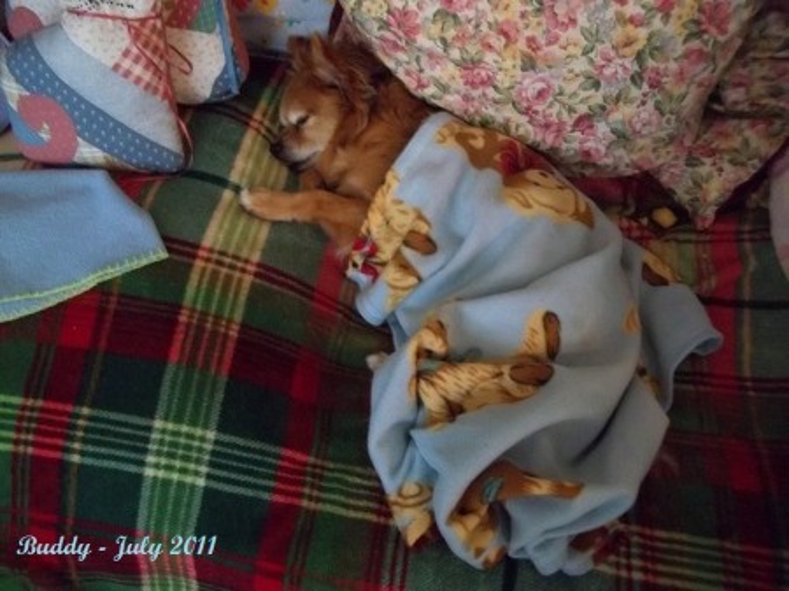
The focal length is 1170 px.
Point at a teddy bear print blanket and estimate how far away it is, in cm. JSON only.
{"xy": [512, 353], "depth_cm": 117.7}
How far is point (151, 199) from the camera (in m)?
1.269
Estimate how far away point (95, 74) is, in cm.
122.9
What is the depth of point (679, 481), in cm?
117.6
